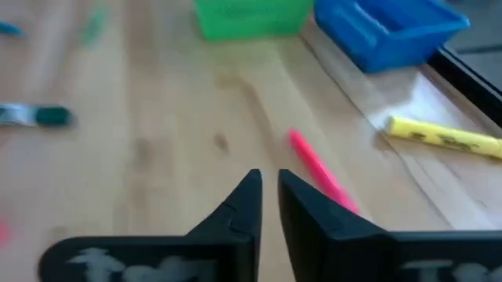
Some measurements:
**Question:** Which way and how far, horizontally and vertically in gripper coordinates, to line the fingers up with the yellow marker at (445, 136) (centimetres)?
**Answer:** Shift 16.3 centimetres right and 2.2 centimetres down.

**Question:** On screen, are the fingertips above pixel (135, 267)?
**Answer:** Yes.

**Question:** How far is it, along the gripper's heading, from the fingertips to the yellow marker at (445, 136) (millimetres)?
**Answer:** Roughly 116 millimetres ahead of the tips.

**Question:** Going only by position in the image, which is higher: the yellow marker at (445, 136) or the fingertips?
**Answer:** The yellow marker at (445, 136) is higher in the image.

